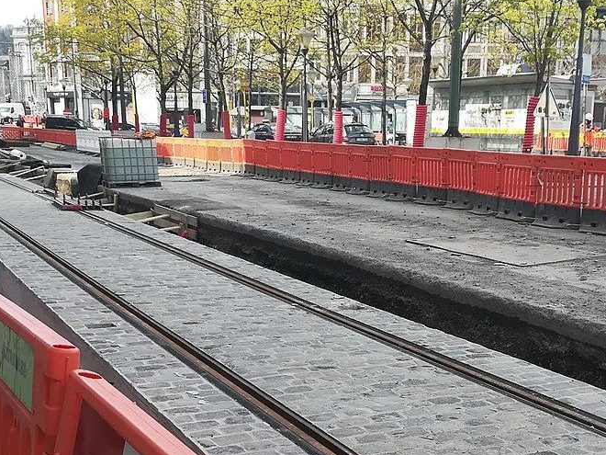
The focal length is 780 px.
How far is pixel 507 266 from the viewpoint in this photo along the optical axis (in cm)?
1005

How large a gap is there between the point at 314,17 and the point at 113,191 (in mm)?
20294

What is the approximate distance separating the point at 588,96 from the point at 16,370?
135 ft

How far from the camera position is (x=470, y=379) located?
554 centimetres

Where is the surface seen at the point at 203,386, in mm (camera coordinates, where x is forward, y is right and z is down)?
(5223, -669, 1066)

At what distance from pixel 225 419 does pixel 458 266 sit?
593 centimetres

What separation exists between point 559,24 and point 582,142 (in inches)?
532

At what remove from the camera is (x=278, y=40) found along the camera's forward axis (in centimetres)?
4016

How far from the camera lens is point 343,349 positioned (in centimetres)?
622

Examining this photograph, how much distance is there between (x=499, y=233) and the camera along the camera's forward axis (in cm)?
1300

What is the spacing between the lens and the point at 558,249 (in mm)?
11312

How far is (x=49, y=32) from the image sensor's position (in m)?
56.9

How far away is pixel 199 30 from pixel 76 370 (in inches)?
1679

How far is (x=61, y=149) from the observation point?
138 ft

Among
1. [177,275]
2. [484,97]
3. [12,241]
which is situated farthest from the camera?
[484,97]

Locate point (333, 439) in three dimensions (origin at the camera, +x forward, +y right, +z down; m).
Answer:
(4.33, 0.17, 1.18)

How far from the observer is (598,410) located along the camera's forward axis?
496 centimetres

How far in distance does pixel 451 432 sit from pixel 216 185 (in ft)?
59.6

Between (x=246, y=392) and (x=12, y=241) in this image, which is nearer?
(x=246, y=392)

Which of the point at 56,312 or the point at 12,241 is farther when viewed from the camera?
the point at 12,241

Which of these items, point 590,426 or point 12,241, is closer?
point 590,426

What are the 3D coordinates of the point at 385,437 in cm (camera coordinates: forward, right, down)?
(441, 47, 119)

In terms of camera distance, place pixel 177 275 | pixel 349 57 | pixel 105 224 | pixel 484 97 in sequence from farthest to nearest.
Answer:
1. pixel 349 57
2. pixel 484 97
3. pixel 105 224
4. pixel 177 275
